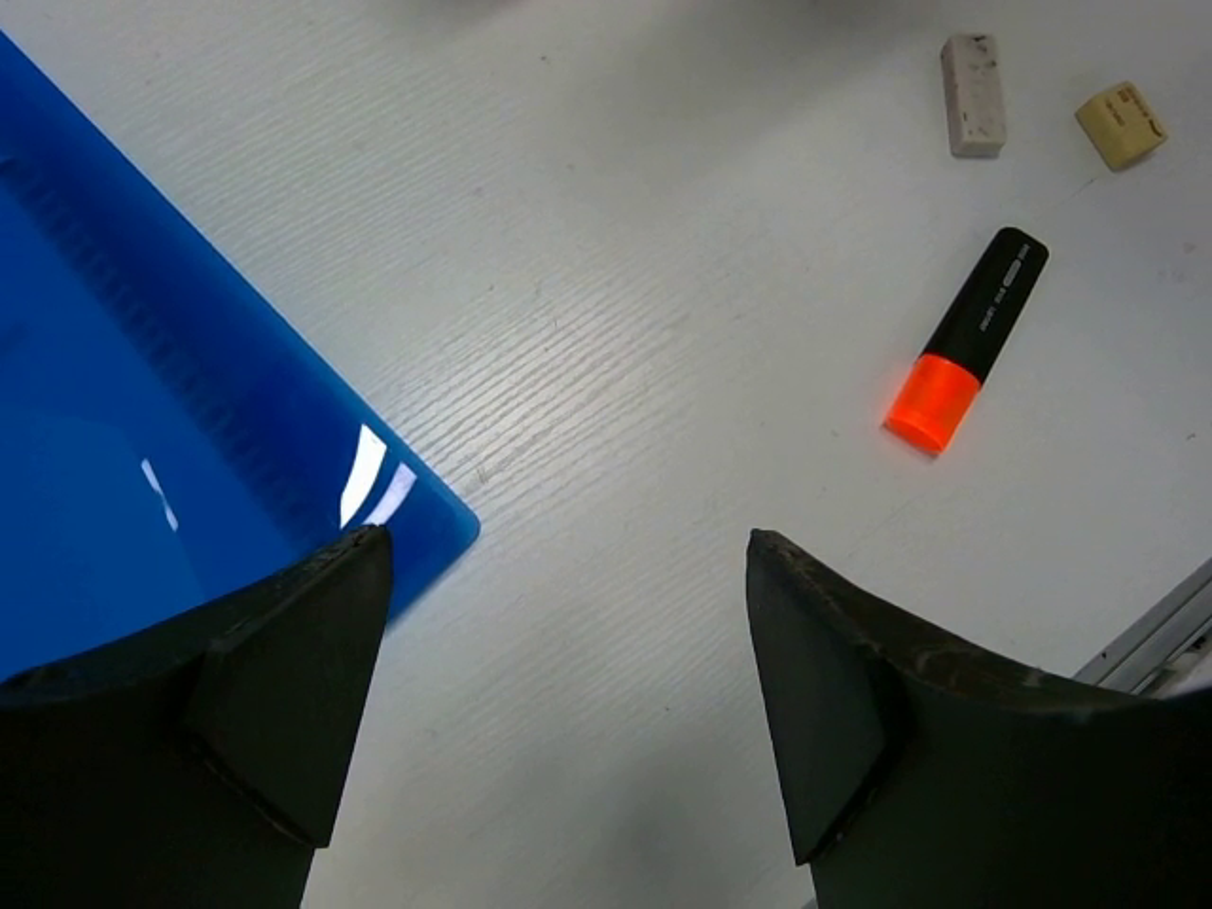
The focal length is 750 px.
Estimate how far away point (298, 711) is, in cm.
10.5
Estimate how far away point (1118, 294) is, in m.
0.32
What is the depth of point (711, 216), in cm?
31.8
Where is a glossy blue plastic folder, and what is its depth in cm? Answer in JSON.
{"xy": [186, 449], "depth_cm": 27.2}
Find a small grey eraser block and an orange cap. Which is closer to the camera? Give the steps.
Small grey eraser block: pixel (970, 55), depth ~ 32.8 cm
Orange cap: pixel (940, 389), depth ~ 29.4 cm
Compare the depths: 29.4 < 32.8
Closer: orange cap
